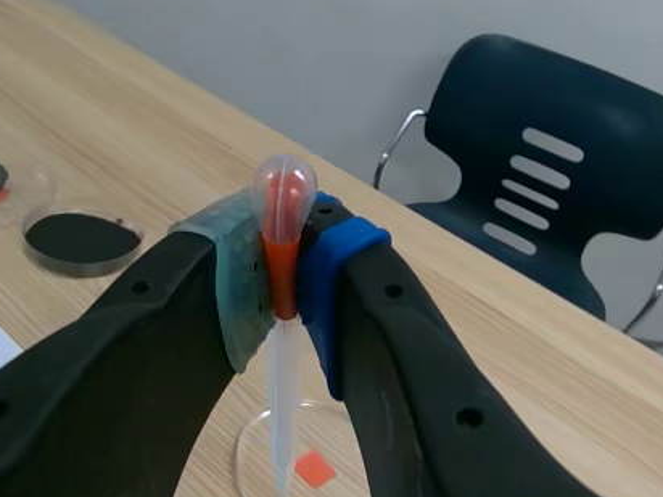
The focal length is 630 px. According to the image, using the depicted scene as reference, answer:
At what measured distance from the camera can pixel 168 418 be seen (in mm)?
87

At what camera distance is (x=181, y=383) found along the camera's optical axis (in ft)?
0.30

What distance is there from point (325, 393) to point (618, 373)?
25.1cm

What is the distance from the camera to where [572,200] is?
3.582ft

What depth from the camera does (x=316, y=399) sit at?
421mm

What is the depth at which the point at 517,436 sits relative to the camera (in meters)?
0.06

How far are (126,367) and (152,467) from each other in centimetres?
1.6

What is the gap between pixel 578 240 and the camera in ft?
3.74

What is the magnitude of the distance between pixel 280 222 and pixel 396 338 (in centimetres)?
3.2

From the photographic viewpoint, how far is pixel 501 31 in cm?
113.9

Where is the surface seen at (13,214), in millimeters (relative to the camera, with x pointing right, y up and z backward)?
(-249, 27, -496)

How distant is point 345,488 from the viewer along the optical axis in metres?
0.37

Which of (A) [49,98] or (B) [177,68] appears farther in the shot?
(B) [177,68]

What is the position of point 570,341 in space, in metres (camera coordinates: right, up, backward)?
(0.201, -0.078, -0.531)

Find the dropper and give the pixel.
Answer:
[282,375]

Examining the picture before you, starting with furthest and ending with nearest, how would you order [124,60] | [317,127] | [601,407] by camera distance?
[317,127], [124,60], [601,407]

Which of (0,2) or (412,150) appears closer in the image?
(0,2)

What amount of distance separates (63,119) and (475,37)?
69.2 centimetres
